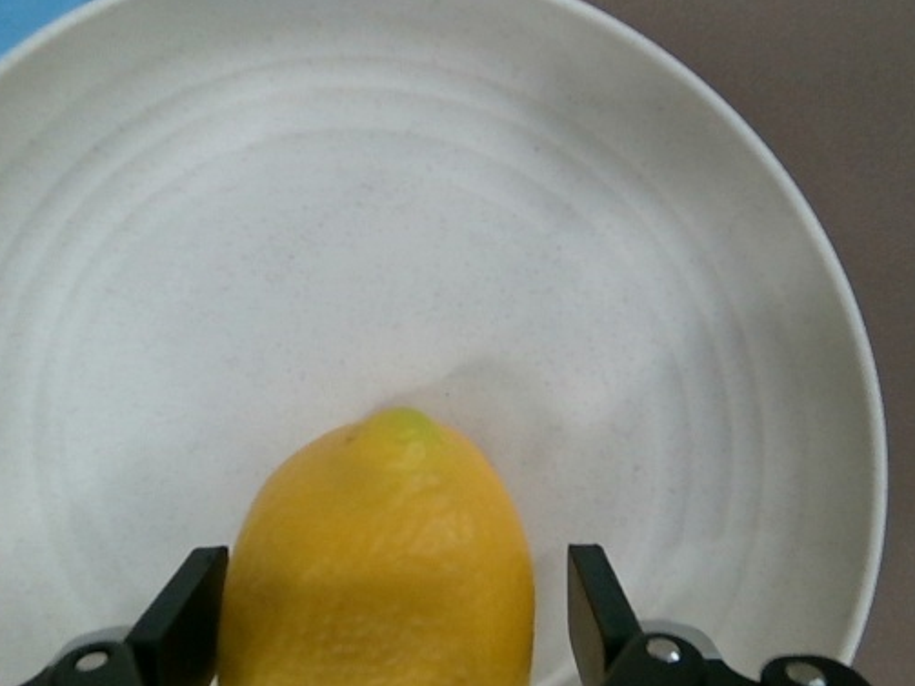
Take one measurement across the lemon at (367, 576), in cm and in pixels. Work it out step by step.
Physical span ≈ 5.6 cm
Opposite edges: (228, 576), (532, 576)
Apparent span = 532 - 228 = 304 px
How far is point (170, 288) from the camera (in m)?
0.16
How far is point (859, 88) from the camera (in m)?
0.16
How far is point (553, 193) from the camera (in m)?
0.15
